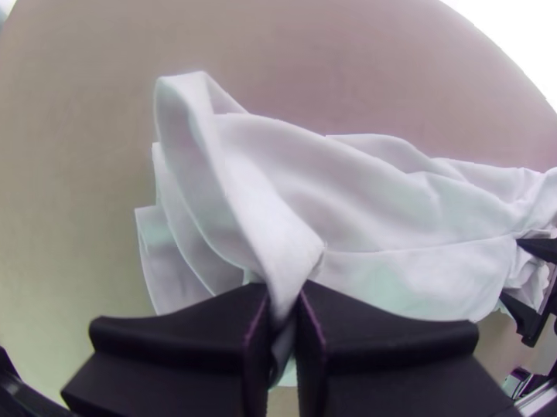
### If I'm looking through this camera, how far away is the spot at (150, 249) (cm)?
About 16.0 centimeters

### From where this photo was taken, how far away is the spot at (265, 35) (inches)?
About 6.5 inches

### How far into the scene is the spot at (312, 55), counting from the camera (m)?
About 0.176 meters

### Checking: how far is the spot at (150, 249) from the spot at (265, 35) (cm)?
About 17.0 centimeters

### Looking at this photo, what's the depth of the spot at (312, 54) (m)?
About 0.176 meters

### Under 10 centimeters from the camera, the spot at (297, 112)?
No

